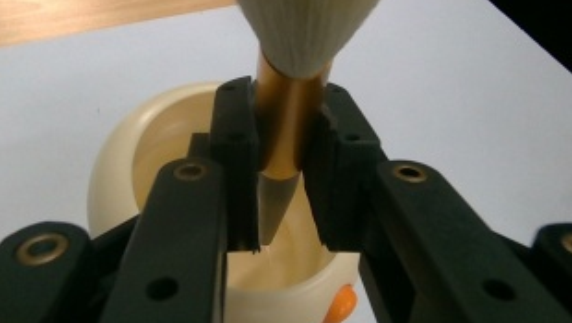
Input: how far apart the spot at (430, 176) and the spot at (246, 318)
A. 6.8cm
B. 13.7cm
Output: A
Input: What distance separates the spot at (430, 176) from the camera?
A. 4.5cm
B. 8.2cm
C. 2.5cm
D. 15.0cm
Output: B
Input: hey which is further back, the spot at (545, 213) or the spot at (246, 318)
A. the spot at (545, 213)
B. the spot at (246, 318)
Output: A
Input: Which is the more distant of the spot at (32, 218) and the spot at (452, 72)?
A. the spot at (32, 218)
B. the spot at (452, 72)
Output: B
Input: Estimate the distance between the camera and the spot at (406, 139).
A. 97.2cm
B. 166.4cm
C. 33.1cm
D. 56.7cm
Output: C
